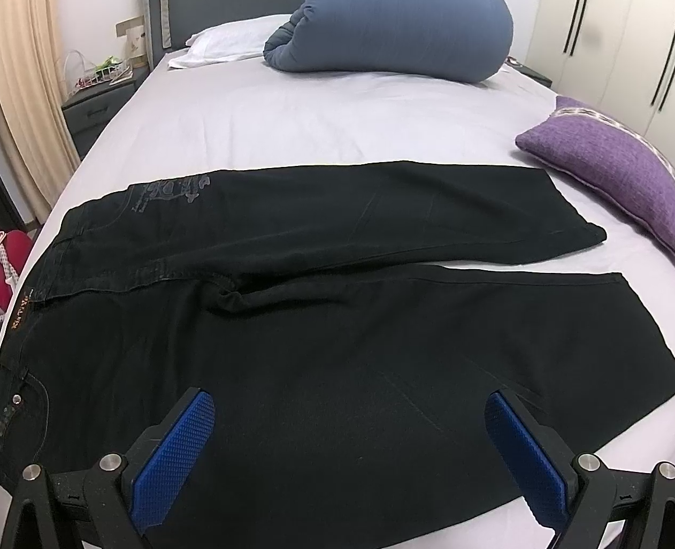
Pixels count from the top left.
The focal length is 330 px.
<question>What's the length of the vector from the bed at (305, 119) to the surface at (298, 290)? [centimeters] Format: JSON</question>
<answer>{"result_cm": 57.2}</answer>
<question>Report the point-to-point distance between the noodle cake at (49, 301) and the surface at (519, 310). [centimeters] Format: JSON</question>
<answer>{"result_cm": null}</answer>
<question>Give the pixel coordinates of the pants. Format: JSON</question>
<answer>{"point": [305, 327]}</answer>
